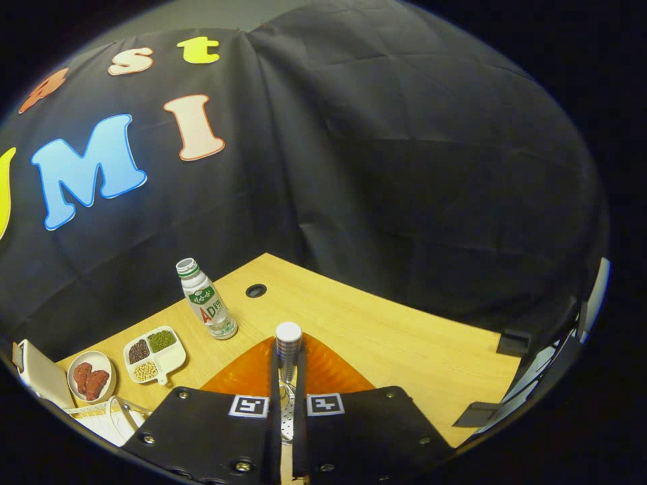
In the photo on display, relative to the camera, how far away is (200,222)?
0.641 m

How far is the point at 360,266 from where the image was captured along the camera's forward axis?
0.867m

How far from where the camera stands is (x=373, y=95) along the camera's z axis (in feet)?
1.755

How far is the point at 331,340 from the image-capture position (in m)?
0.359

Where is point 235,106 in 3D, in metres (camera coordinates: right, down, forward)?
(-0.316, -0.626, 0.657)

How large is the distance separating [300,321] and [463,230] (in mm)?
563

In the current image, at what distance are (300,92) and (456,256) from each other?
875 mm

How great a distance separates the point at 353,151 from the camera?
679mm

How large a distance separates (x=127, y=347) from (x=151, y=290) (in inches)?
10.72

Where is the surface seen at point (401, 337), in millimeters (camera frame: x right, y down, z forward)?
(147, 191, 348)

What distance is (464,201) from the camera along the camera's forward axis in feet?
1.811

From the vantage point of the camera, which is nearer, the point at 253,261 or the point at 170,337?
the point at 170,337

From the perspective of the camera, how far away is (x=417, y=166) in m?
0.586

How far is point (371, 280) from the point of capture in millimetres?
866

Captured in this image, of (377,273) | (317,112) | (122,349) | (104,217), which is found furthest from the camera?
(377,273)

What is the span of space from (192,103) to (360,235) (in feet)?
2.787

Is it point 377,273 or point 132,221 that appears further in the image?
point 377,273

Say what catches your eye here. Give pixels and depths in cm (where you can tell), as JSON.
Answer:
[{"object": "white wire basket", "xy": [105, 416]}, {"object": "green label", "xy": [204, 297], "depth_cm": 31.1}, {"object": "spoon", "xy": [288, 350]}, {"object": "orange ribbed plate", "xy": [326, 374]}]
